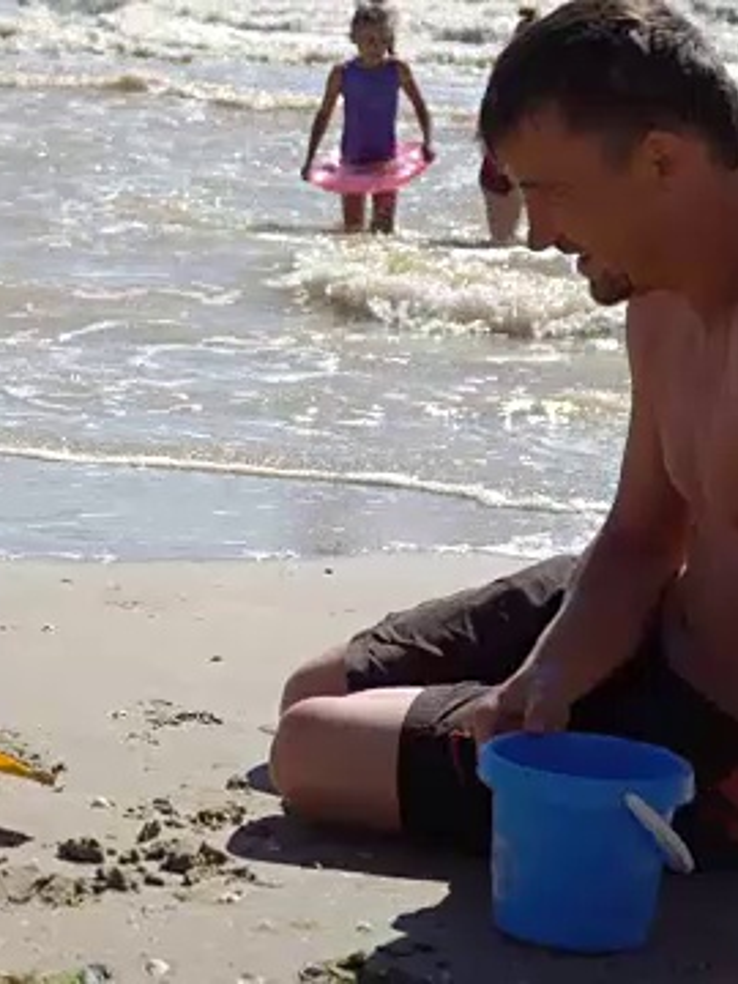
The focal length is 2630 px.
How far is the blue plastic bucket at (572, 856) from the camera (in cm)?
332.2
